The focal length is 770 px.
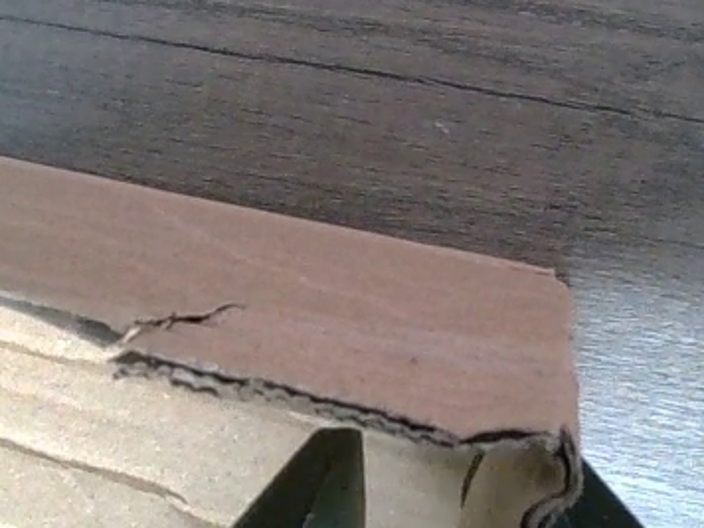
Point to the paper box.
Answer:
[291, 297]

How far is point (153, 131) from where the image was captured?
21.8cm

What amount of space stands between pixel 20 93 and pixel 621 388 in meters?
0.186

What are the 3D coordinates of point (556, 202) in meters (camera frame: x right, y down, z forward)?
(0.052, -0.016, 0.192)

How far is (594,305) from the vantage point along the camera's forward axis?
0.192 m

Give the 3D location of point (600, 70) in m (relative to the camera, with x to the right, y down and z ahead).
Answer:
(0.062, -0.049, 0.186)

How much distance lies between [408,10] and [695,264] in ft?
0.320

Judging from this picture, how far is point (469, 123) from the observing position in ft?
0.642

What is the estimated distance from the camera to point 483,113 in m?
0.194

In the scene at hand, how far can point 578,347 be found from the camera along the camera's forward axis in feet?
0.638

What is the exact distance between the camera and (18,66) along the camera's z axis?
0.745ft

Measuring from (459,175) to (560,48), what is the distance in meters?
0.041

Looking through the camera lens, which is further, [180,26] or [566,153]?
[180,26]

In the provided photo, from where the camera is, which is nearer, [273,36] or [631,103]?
[631,103]

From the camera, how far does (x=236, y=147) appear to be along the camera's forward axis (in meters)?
0.212

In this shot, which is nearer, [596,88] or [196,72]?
[596,88]

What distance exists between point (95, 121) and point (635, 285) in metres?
0.154

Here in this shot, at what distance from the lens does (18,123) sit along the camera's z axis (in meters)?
0.228
